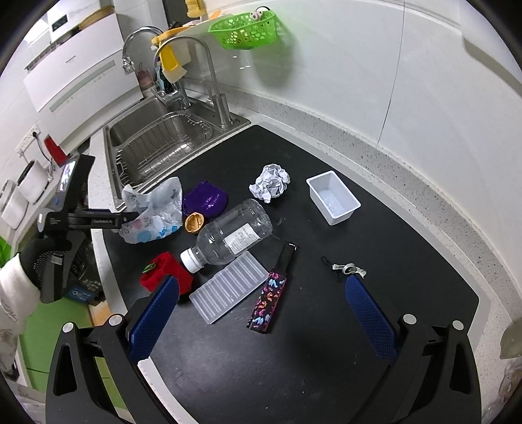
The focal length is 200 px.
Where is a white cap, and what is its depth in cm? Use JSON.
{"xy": [189, 259], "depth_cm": 24.3}
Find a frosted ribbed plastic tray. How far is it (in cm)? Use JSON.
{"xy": [232, 283], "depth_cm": 25.5}
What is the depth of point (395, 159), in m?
0.28
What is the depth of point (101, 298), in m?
1.04
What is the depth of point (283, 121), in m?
0.45
